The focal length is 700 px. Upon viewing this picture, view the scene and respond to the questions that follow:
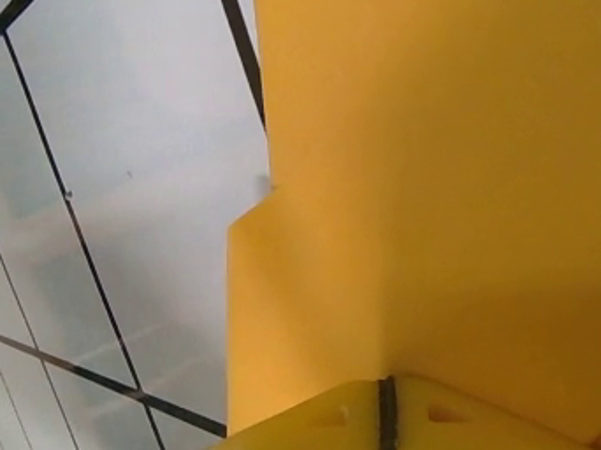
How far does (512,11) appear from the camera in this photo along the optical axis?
0.061 metres

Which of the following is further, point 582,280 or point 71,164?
point 71,164

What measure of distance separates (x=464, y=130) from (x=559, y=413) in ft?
0.106

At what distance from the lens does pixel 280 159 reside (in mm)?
96

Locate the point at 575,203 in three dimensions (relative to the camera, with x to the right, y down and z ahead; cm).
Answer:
(2.6, -0.2, 6.3)

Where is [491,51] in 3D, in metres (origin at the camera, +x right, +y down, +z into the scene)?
(0.018, -0.017, 0.064)

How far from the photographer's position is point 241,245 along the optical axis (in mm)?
111

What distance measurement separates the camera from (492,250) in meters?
0.073

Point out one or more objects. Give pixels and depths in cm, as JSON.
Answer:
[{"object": "table", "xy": [43, 50], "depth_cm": 15.5}, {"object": "paper sheet", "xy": [552, 85], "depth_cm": 6.1}]

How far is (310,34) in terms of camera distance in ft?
0.268

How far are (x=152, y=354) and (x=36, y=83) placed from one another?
6.9 centimetres

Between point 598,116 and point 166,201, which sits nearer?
point 598,116

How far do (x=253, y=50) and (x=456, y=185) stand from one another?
0.035 meters

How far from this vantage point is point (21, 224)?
0.224 metres

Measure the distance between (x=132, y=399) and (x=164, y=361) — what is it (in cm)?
3.8

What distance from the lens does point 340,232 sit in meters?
0.091

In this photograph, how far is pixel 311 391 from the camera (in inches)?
4.31

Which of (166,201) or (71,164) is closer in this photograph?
(166,201)
